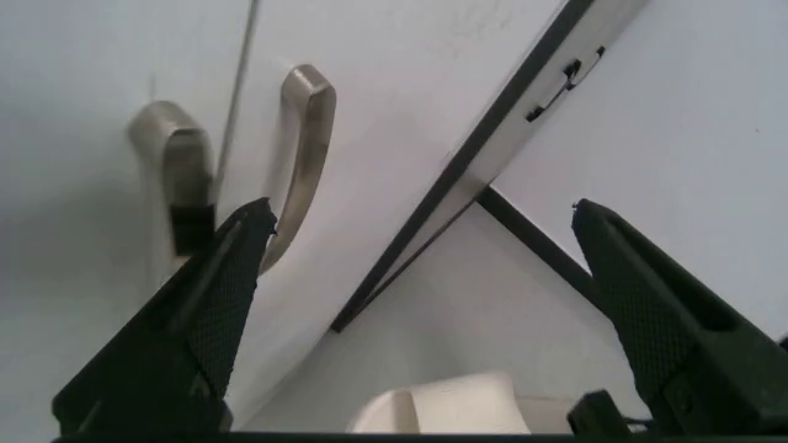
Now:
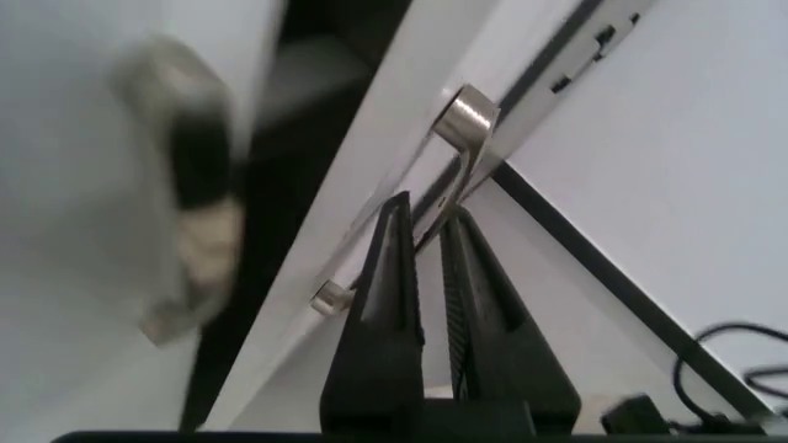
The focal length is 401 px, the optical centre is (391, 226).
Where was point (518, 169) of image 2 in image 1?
[503, 193]
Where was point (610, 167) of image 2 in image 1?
[589, 187]
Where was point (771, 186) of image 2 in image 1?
[741, 198]
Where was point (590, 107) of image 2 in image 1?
[566, 131]
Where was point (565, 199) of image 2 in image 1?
[550, 220]
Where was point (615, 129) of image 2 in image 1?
[591, 151]
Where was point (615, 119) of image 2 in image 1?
[590, 142]
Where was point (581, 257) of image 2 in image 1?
[569, 276]
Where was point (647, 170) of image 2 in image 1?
[624, 188]
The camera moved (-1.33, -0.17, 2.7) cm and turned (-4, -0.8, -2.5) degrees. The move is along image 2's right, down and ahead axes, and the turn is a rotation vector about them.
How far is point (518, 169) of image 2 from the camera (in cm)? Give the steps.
Match in image 1: (503, 193)
Lens distortion: small
With the camera's turn undone = (503, 193) rotated by (4, 0.8, 2.5) degrees = (512, 170)
Shift in x = 512 − 518 = -6 px, too small to triangulate
Depth ≈ 129.9 cm
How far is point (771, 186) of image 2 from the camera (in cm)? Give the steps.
Match in image 1: (741, 198)
Lens distortion: too large to triangulate
Depth ≈ 91.6 cm
